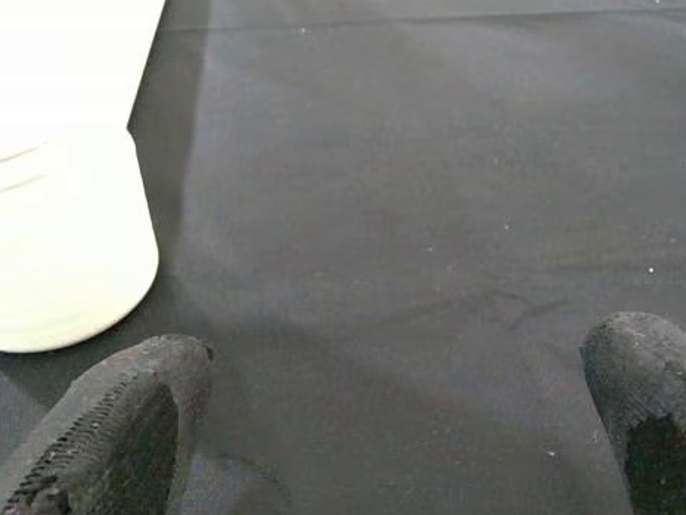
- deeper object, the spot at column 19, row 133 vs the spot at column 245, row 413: the spot at column 245, row 413
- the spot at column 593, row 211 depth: 23.4 cm
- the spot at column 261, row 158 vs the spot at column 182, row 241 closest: the spot at column 182, row 241
